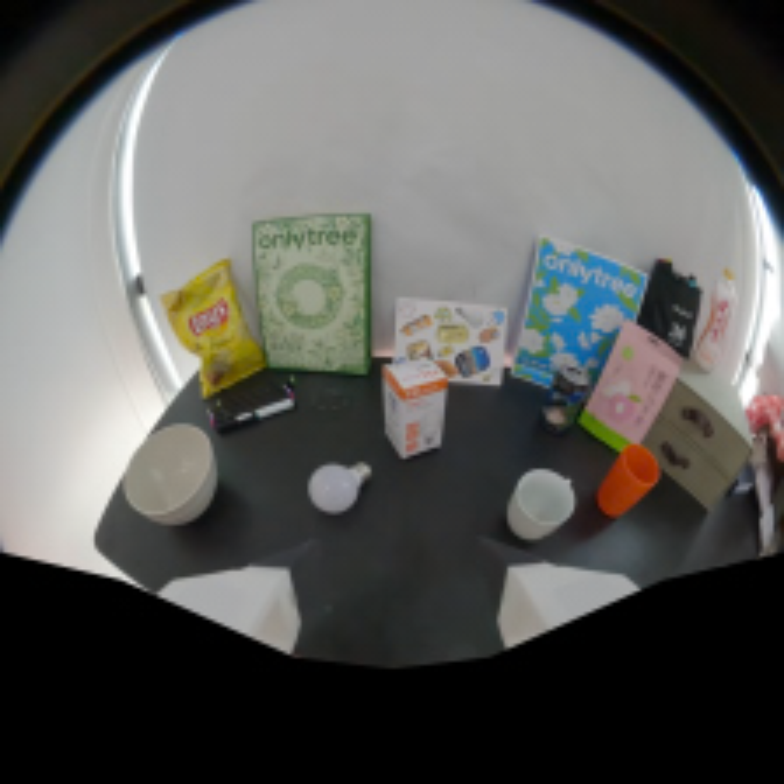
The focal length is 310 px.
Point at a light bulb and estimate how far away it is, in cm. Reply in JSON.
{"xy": [337, 484], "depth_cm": 32.3}
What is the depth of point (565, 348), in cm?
49.3
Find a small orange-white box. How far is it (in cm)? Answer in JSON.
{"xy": [414, 407], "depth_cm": 36.9}
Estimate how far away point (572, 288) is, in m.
0.427
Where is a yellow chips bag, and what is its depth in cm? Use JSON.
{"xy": [215, 327], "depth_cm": 47.9}
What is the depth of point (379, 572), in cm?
29.4
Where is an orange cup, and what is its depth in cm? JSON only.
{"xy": [628, 481], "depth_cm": 28.6}
